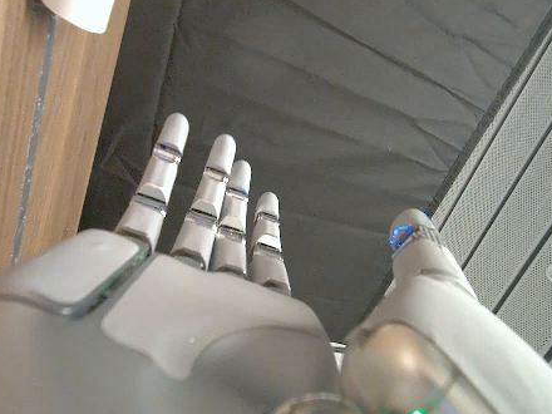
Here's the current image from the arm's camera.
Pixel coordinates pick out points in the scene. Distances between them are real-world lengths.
Q: need distance point (182,73) to point (69,123)
A: It comes to 22.0 centimeters.
Q: Of point (285,45) and point (279,183), which has the smaller depth?
A: Should be point (285,45).
Q: camera to point (69,123) distance pls
A: It's about 34.3 centimeters away.
